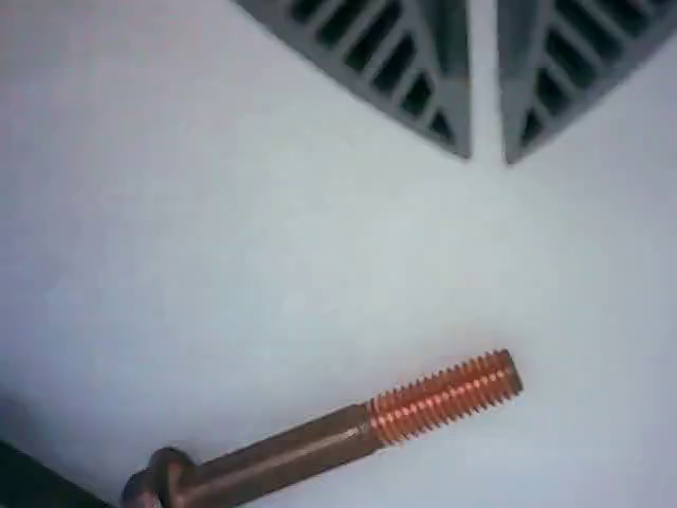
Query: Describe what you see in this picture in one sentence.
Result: A copper-coloured bolt with a partly threaded shaft lies on a plain whitish surface, with the tips of two grey ribbed gripper fingers at the top and a dark object at the lower left corner.
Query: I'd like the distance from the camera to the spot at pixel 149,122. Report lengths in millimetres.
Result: 47
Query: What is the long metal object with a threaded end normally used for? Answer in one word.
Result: Fastening
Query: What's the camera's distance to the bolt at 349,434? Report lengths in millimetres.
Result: 52
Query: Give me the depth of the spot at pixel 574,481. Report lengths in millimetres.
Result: 60
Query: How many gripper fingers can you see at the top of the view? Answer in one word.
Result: Two
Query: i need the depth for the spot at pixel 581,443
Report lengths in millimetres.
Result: 58
